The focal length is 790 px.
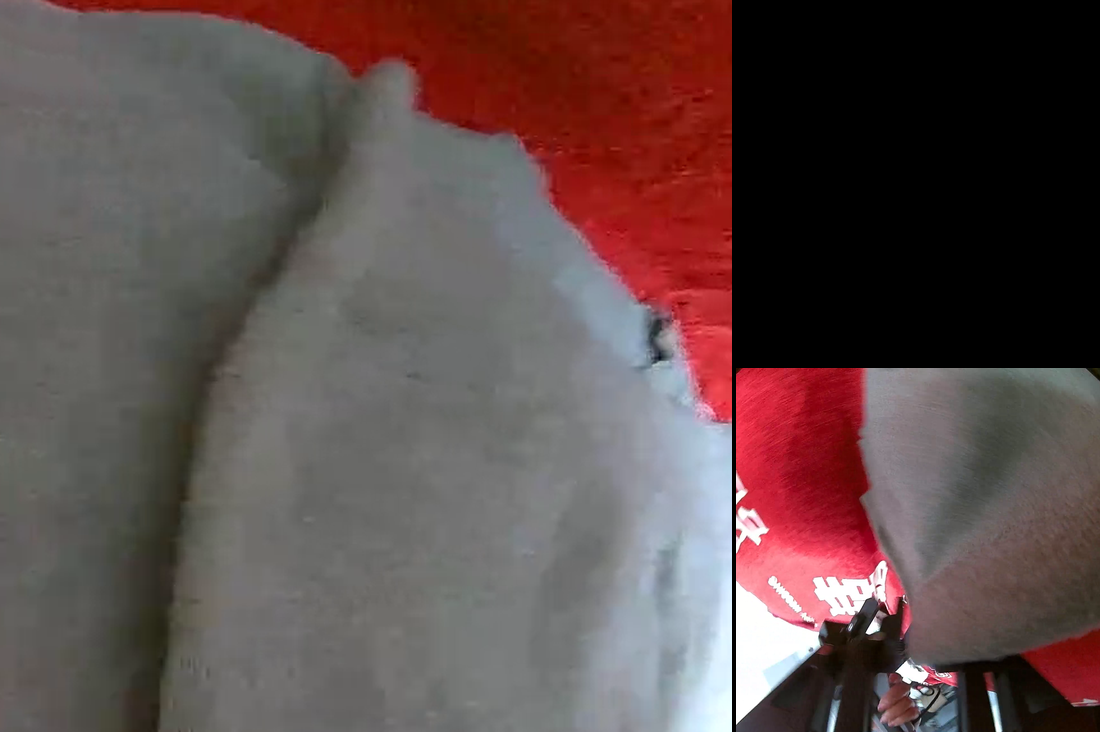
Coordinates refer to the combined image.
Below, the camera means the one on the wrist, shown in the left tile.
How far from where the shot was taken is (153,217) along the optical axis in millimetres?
154

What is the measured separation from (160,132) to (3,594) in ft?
0.325

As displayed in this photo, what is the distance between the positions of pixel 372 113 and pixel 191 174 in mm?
56

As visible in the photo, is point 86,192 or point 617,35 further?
point 617,35

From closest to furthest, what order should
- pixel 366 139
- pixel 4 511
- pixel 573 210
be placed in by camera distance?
pixel 4 511 < pixel 366 139 < pixel 573 210

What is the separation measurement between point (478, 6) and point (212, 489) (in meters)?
0.168

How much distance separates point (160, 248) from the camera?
0.154 meters

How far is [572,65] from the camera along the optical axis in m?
0.233

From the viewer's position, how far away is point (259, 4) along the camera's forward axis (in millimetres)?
203

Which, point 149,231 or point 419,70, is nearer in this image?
point 149,231

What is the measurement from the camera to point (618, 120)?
25.3 cm

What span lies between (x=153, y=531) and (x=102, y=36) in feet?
0.342

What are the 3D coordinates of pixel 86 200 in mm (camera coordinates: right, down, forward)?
(-52, -33, 145)

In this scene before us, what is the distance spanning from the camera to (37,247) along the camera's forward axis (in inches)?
5.35

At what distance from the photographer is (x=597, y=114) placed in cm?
25.4

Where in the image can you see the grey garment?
(387,618)

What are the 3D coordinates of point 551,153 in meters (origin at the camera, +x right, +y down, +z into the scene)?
(0.071, -0.080, 0.285)

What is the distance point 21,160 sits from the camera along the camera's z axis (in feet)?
0.449
